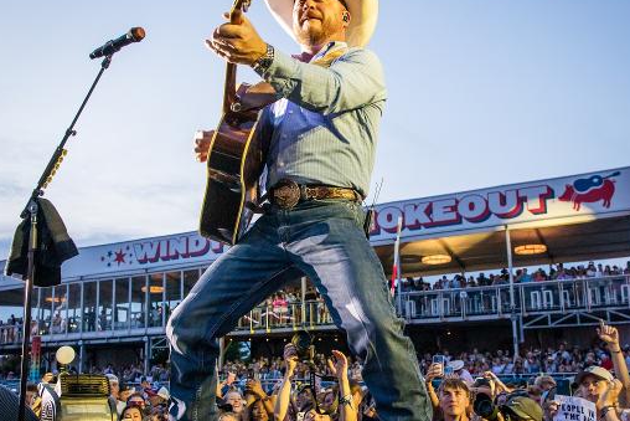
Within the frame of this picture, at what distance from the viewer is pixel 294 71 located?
2.18m

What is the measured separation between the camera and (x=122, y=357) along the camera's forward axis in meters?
29.7

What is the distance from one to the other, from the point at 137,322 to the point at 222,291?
23724 mm

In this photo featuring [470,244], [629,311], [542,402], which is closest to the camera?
[542,402]

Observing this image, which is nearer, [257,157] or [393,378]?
[393,378]

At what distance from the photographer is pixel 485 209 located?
19.2 meters

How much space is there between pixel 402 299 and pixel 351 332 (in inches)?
722

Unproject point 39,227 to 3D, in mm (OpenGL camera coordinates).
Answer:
(-1474, -94, -3687)

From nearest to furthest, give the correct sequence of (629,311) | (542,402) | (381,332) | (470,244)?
(381,332) < (542,402) < (629,311) < (470,244)

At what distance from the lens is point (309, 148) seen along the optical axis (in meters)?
2.58

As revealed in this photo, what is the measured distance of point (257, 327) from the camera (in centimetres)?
2225

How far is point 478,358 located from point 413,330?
4.94 meters

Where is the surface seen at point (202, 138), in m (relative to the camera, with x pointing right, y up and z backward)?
(-0.51, 0.32, -3.11)

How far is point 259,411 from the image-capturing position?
25.4 ft

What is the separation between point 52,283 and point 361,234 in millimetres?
2066

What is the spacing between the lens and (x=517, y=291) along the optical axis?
1873 centimetres

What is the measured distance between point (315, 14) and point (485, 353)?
19.8m

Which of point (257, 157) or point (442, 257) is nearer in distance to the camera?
point (257, 157)

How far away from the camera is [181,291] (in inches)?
968

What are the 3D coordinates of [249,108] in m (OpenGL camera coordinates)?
(-0.28, 0.43, -2.92)

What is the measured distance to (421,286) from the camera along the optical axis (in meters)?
21.0

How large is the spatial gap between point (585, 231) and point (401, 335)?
62.8ft

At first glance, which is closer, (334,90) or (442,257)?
(334,90)
